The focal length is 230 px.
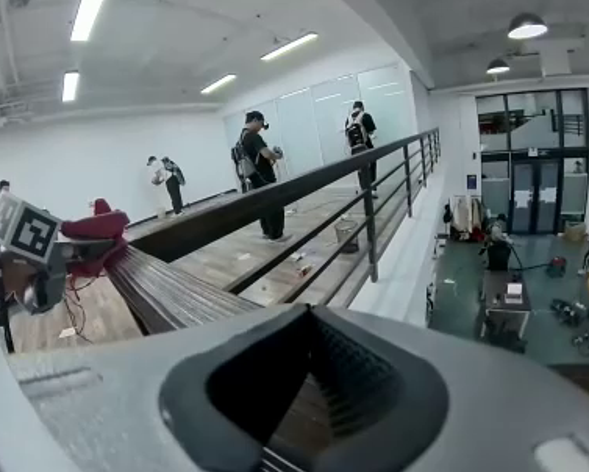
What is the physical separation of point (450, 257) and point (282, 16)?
7.122m

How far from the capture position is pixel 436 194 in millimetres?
2936

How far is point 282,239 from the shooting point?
2954 millimetres

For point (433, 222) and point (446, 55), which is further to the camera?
point (446, 55)

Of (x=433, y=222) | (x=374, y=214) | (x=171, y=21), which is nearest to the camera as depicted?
(x=374, y=214)

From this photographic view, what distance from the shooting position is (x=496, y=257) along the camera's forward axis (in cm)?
400.7

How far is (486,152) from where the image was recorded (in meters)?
5.295

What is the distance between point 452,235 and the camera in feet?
21.572

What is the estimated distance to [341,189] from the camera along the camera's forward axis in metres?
4.853

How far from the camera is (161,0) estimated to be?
83.66 inches

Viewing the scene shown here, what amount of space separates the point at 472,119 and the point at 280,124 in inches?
211.35

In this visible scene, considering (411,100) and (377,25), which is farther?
(411,100)

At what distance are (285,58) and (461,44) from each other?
452.0 centimetres

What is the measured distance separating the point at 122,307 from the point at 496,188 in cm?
865.8

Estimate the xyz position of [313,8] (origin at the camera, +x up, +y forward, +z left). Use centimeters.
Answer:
(395.9, 295.1, -26.7)

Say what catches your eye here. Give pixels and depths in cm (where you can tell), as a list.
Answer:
- cloth [97, 222]: 33.9 cm
- handrail [172, 291]

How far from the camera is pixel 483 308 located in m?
3.954

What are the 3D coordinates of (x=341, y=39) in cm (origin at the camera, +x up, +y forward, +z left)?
(384.3, 358.6, -89.2)
